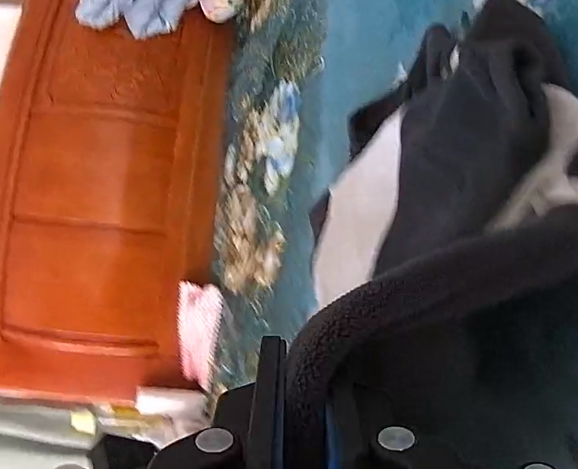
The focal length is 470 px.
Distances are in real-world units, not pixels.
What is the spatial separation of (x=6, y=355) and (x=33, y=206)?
0.366m

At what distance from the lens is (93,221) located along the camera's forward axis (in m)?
1.049

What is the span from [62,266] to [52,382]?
0.282 meters

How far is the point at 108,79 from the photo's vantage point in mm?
1080

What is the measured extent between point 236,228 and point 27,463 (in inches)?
32.29

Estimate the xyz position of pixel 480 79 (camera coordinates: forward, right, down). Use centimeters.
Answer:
(26.0, 11.8, -9.5)

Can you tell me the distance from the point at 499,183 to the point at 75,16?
3.925 feet

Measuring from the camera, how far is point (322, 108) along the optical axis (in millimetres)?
703

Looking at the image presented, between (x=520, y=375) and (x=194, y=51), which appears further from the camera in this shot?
(x=194, y=51)

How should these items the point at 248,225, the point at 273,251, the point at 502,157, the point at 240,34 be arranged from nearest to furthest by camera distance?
the point at 502,157 → the point at 273,251 → the point at 248,225 → the point at 240,34

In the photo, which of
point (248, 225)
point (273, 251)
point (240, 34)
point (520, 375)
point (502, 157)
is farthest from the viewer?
point (240, 34)

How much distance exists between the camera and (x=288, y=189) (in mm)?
810

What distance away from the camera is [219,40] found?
1.184 meters

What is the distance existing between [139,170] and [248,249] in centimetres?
35.2

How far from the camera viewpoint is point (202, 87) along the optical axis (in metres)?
1.161

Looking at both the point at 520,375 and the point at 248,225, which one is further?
the point at 248,225

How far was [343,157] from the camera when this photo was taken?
0.620 metres

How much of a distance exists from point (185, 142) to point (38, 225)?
42.0 cm

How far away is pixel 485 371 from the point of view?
0.325 metres

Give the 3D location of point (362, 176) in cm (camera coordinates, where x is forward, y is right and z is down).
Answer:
(44.3, 7.0, -5.6)

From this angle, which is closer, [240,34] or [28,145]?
[28,145]

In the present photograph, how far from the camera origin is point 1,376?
93.5 cm

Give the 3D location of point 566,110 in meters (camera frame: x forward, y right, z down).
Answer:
(0.227, 0.157, -0.070)
